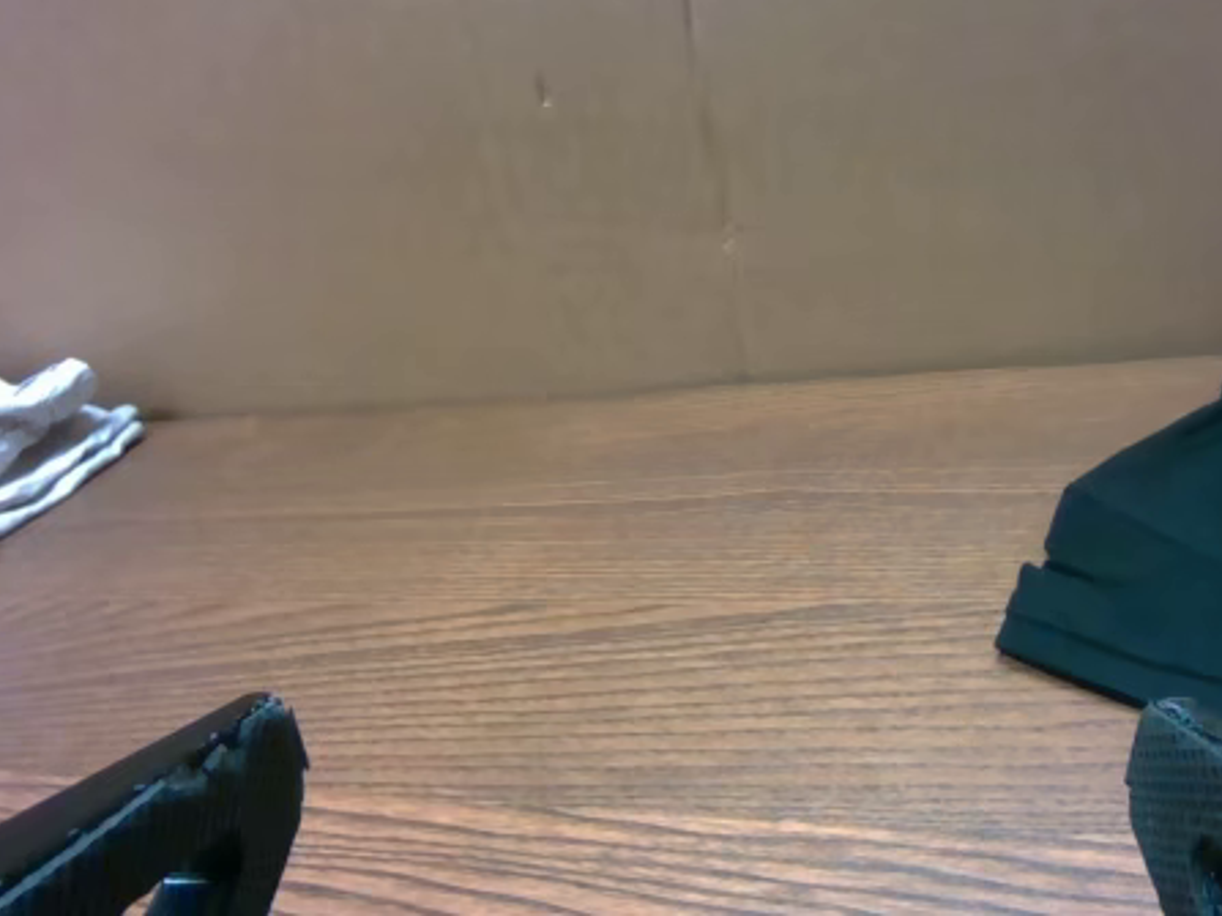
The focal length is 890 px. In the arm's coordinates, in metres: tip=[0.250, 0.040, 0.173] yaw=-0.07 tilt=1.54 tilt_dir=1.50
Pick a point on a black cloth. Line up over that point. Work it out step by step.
Black cloth: at (1174, 605)
Spot straight below the gripper: below the picture
Offset right in the picture ~ 0.161 m
Offset up in the picture ~ 0.221 m
Picture right, in the arm's axes = (cos(yaw), sin(yaw)) = (cos(-0.07), sin(-0.07)) = (0.998, -0.070)
Picture up, in the arm's axes = (-sin(yaw), cos(yaw)) = (0.070, 0.998)
Move = offset right * picture right + offset up * picture up = 0.161 * (0.998, -0.070) + 0.221 * (0.070, 0.998) = (0.176, 0.209) m
Target = tip + move = (0.250, 0.040) + (0.176, 0.209) = (0.426, 0.249) m
Length of the move = sqrt(0.176**2 + 0.209**2) = 0.273 m
Already lined up (within 0.02 m)? 0.273 >= 0.02, so no
